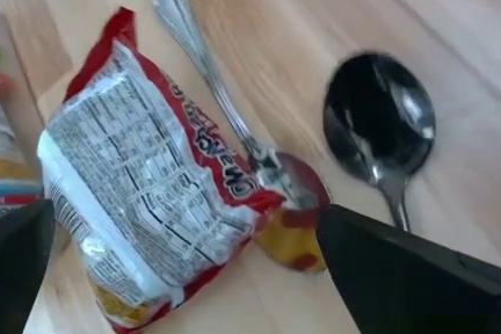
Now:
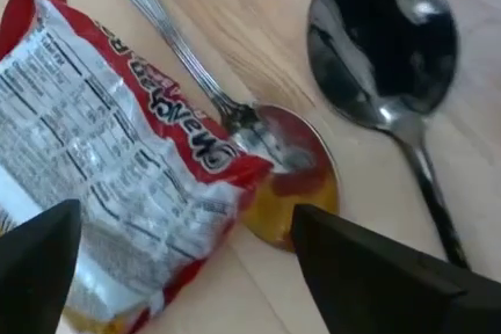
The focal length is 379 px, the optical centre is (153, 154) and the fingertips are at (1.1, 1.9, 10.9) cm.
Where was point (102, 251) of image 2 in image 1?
[145, 246]
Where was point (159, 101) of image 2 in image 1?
[201, 137]
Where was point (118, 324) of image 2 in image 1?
[142, 311]
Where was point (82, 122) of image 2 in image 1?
[141, 145]
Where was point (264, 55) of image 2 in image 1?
[288, 111]
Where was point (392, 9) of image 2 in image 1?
[388, 99]
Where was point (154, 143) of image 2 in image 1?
[195, 169]
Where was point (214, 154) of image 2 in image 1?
[240, 184]
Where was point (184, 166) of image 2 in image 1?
[216, 190]
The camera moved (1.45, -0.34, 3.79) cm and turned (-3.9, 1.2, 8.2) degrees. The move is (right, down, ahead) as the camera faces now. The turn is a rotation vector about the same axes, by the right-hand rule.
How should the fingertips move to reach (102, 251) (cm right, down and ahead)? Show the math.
In image 1: (145, 246)
Lens distortion: small
Without the rotation = (145, 246) rotated by (3.9, -1.2, -8.2) degrees = (148, 220)
Parallax in x = 148 - 102 = 46 px
Pixels from centre = 148 - 153 = -5 px
Depth = (focal length × move right - pixels from centre × move ahead) / parallax = (379 × 1.45 - (-5) × 3.79) / 46 = (549.55 - (-18.95)) / 46 = 568.5 / 46 = 12.4 cm
Right of the camera = (x - centre x) × depth / focal length = (102 - 153) × 12.4 / 379 = -1.7 cm
Down from the camera = (y - centre y) × depth / focal length = (251 - 154) × 12.4 / 379 = 3.2 cm
From the fingertips = (right, down, depth) - fingertips = (-1.7, 3.2, 12.4) - (1.1, 1.9, 10.9) = (-2.8, 1.3, 1.5) cm
Is that point where the fingertips would close? maybe
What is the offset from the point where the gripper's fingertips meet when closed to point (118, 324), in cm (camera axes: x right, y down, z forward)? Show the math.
In image 1: (142, 311)
Lens distortion: small
Without the rotation = (142, 311) rotated by (3.9, -1.2, -8.2) degrees = (155, 282)
Parallax in y = 282 - 324 = -42 px
Pixels from centre = 282 - 154 = 128 px
Depth = (focal length × move down - pixels from centre × move ahead) / parallax = (379 × (-0.34) - 128 × 3.79) / (-42) = (-128.86 - 485.12) / (-42) = -613.98 / (-42) = 14.6 cm
Right of the camera = (x - centre x) × depth / focal length = (118 - 153) × 14.6 / 379 = -1.3 cm
Down from the camera = (y - centre y) × depth / focal length = (324 - 154) × 14.6 / 379 = 6.5 cm
From the fingertips = (right, down, depth) - fingertips = (-1.3, 6.5, 14.6) - (1.1, 1.9, 10.9) = (-2.4, 4.6, 3.7) cm
Is that point where the fingertips would close? no
